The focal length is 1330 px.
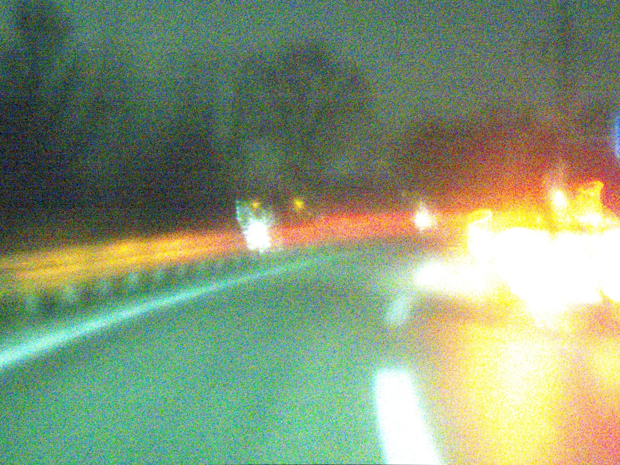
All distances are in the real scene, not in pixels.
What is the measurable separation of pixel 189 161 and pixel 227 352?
2959 cm

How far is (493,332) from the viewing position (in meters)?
17.0

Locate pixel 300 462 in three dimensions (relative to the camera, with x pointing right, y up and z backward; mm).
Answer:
(-58, -1423, -8275)

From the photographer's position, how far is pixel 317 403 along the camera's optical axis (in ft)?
35.0

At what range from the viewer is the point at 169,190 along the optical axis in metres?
43.3

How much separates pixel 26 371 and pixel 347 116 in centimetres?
5209

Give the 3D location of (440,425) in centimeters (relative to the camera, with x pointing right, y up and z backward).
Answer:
(97, -143, -991)

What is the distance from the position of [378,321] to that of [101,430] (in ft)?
32.1

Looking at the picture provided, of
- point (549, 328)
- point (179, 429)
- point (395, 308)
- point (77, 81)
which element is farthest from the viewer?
point (77, 81)

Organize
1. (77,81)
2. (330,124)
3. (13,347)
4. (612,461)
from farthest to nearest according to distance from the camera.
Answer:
(330,124)
(77,81)
(13,347)
(612,461)

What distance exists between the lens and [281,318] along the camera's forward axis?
19.8 m

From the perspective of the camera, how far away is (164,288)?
24.9 meters

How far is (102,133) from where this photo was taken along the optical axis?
132ft

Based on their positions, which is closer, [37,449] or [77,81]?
[37,449]

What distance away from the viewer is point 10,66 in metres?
41.6

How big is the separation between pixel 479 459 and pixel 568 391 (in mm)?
3408

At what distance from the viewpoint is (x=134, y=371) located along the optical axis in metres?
12.5

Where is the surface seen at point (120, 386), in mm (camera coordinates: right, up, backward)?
(-1650, -1335, -11584)

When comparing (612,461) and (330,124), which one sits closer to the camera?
(612,461)

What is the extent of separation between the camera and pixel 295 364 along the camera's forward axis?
1338 centimetres

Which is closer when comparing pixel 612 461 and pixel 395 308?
pixel 612 461

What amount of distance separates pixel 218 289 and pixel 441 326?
328 inches

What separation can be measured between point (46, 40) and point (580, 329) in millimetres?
28414
